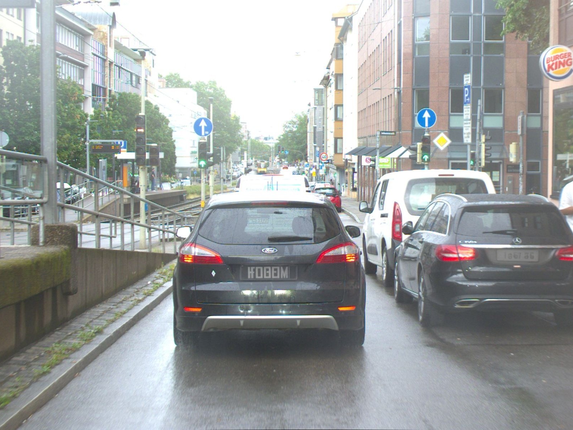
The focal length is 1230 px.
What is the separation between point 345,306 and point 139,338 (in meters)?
2.86

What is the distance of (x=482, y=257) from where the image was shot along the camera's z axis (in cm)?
1260

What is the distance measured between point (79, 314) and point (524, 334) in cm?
466

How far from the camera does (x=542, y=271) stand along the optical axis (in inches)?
496

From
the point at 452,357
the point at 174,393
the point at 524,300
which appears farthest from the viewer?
the point at 524,300

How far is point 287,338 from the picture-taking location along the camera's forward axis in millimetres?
11039

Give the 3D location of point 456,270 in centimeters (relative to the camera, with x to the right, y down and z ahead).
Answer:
(176, 57, 1265)

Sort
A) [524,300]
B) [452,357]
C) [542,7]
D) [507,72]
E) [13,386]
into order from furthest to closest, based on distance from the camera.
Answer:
[507,72]
[542,7]
[524,300]
[452,357]
[13,386]

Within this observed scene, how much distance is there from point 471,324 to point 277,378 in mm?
2916

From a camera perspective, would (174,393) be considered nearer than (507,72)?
Yes

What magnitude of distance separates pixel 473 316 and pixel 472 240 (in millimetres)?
783

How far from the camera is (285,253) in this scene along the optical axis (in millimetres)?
10588

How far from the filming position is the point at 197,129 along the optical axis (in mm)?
37440

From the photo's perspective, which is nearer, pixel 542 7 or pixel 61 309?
pixel 61 309

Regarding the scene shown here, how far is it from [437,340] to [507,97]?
52535mm

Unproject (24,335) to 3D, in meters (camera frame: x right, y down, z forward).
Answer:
(-2.20, 1.01, 10.38)

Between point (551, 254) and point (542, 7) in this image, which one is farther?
point (542, 7)

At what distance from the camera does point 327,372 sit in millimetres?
10628

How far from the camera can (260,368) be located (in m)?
10.6

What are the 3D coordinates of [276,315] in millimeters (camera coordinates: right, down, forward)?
(-85, 852, 10521)

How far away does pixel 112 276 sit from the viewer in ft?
49.7

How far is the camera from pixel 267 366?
35.1 feet

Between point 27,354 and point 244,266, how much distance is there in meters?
1.98
